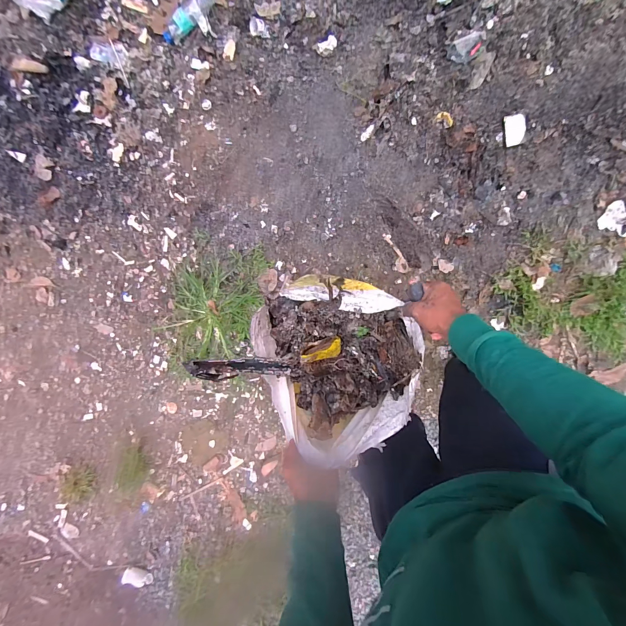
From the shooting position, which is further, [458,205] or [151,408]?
[151,408]

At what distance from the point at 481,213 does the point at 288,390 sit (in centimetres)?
101.6

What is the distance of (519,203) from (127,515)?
200.6 centimetres

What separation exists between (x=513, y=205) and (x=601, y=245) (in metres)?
0.37

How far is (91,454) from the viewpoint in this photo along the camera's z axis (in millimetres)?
1371

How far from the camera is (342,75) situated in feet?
3.78

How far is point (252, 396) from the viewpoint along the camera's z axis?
51.63 inches

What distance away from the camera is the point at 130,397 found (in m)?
1.36

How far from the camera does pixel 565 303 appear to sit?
3.973ft

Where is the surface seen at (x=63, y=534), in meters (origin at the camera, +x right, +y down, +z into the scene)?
(-1.079, 0.961, 1.394)

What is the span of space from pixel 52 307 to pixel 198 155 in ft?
2.88

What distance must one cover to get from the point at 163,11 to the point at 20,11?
53.9 centimetres

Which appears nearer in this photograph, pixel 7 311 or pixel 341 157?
pixel 341 157

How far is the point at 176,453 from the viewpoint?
1323 mm

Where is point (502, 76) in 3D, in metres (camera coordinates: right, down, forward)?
(0.651, -0.812, 1.105)

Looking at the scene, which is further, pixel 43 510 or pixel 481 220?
pixel 43 510

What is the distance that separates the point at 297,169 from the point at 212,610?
1777mm

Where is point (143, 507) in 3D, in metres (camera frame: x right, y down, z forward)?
(-0.702, 0.808, 1.334)

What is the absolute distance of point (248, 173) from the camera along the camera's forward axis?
1.22 m

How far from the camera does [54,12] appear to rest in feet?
3.79

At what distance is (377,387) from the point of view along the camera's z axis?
63.6 centimetres
